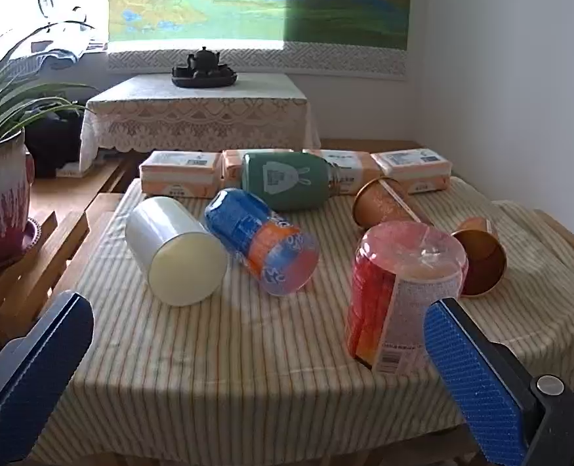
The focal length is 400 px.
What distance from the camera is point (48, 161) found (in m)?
1.331

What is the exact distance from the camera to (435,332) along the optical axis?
0.115 m

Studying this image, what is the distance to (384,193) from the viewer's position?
460 mm

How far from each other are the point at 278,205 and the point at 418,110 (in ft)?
5.622

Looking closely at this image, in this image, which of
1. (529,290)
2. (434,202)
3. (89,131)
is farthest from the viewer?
(89,131)

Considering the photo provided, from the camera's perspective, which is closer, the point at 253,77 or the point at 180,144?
the point at 180,144

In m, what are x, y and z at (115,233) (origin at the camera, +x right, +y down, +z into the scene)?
(-0.208, 0.005, 0.460)

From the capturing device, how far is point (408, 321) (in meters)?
0.269

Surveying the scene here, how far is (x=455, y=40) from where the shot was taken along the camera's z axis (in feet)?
4.967

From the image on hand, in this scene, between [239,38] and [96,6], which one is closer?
[239,38]

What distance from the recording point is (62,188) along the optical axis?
1.283m

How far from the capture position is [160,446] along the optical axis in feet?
0.962

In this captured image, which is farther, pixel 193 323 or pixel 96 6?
pixel 96 6

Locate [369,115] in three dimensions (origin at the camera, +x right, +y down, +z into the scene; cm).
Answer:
(43.1, -59.5, 198.2)

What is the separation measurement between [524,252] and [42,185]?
4.853ft

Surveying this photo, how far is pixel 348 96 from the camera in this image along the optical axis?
6.300 feet

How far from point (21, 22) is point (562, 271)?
304.4 centimetres

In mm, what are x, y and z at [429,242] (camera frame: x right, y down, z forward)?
(108, 9, 295)

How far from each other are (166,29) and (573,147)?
172.9 centimetres

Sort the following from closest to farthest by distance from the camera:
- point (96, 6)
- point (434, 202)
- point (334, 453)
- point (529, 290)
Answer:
1. point (334, 453)
2. point (529, 290)
3. point (434, 202)
4. point (96, 6)

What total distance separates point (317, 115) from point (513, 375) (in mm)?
1977

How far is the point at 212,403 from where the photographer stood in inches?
10.87

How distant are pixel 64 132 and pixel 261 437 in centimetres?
137.9
